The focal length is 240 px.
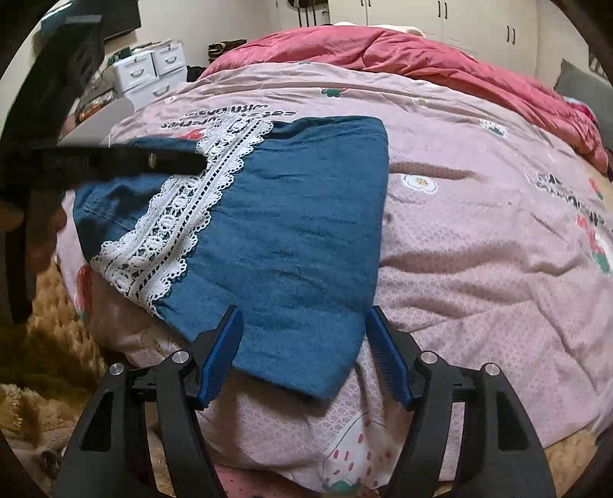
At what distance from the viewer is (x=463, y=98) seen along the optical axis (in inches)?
12.70

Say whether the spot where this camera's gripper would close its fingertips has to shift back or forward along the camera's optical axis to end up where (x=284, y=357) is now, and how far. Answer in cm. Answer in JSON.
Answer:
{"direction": "back", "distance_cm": 3.8}

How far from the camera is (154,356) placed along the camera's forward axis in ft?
0.341

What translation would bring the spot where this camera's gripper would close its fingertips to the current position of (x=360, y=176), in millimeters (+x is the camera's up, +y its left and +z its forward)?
(87, -36, 18)

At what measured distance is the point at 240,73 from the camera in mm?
447

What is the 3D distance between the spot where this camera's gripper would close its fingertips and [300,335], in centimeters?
3.2

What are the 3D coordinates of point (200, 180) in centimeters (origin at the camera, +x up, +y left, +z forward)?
(5.7, 8.4, 16.9)

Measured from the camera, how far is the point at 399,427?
0.070 meters

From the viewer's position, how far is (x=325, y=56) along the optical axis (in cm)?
57.0

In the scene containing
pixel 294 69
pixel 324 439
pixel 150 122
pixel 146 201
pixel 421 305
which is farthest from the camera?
pixel 294 69

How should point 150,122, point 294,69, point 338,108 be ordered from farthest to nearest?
point 294,69 → point 150,122 → point 338,108

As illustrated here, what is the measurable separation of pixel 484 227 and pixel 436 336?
96 millimetres

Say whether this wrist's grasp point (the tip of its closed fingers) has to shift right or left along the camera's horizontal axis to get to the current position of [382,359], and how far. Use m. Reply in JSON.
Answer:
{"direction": "right", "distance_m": 0.030}

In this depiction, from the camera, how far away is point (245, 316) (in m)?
0.106

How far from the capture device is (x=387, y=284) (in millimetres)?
108

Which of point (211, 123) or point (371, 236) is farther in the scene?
point (211, 123)

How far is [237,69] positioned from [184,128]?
29.4 cm

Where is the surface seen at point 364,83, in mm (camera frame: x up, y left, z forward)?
(332, -118, 366)

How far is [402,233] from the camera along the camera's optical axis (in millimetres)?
130

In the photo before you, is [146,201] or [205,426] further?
[146,201]

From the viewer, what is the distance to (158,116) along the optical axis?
1.225ft

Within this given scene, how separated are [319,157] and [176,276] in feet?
0.423

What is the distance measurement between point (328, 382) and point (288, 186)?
12.0 cm

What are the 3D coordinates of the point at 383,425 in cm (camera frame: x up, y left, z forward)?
(-7.0, -3.2, 7.2)

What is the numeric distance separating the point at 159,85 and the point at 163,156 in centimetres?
152.8
